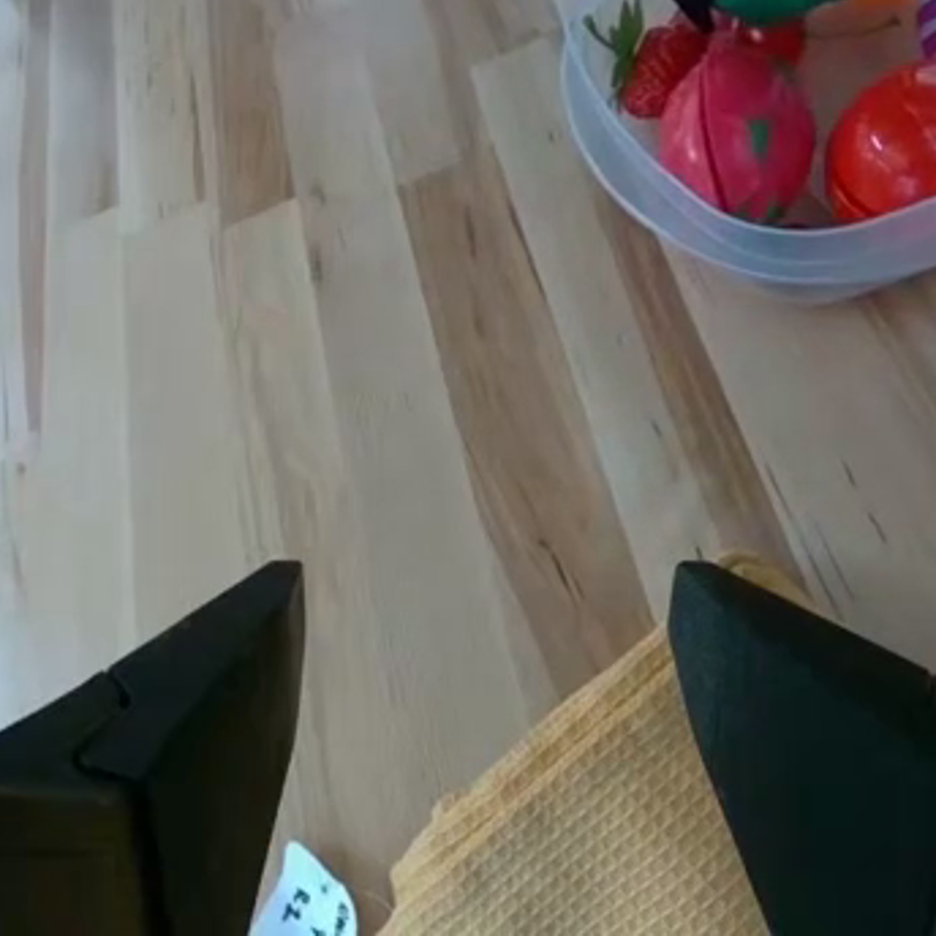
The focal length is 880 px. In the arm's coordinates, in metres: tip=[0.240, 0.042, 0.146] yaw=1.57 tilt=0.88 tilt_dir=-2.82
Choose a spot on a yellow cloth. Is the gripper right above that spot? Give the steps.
Yellow cloth: pixel (578, 844)
Spot straight below the gripper: (650, 751)
Gap right in the image ≈ -0.020 m
Gap up in the image ≈ -0.020 m
Image right, in the arm's axes = (cos(yaw), sin(yaw)) = (cos(1.57), sin(1.57)) = (0.001, 1.000)
Image up, in the arm's axes = (-sin(yaw), cos(yaw)) = (-1.000, 0.001)
Move = gap right × image right + gap up × image up = -0.020 × (0.001, 1.000) + (-0.020) × (-1.000, 0.001) = (0.020, -0.020) m
Goal = tip + move = (0.240, 0.042) + (0.020, -0.020) = (0.260, 0.022) m
Distance to move = √(0.020² + (-0.020)²) = 0.028 m
Lined up (within 0.02 m)? 0.028 ≥ 0.02, so no
